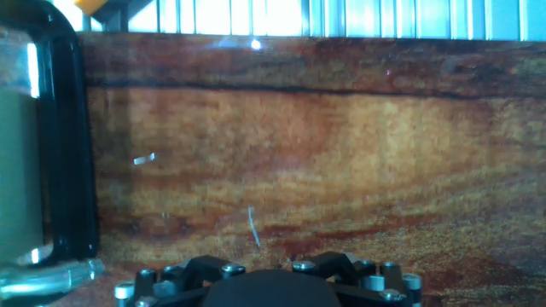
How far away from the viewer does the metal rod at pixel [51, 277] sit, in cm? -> Roughly 26.2cm.
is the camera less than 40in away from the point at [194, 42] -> Yes.
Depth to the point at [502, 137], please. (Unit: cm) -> Roughly 43.2cm.
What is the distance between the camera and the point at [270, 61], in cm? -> Roughly 42.5cm.
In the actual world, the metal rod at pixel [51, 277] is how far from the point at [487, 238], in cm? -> Roughly 42.2cm.
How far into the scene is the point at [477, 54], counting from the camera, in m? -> Roughly 0.432m.
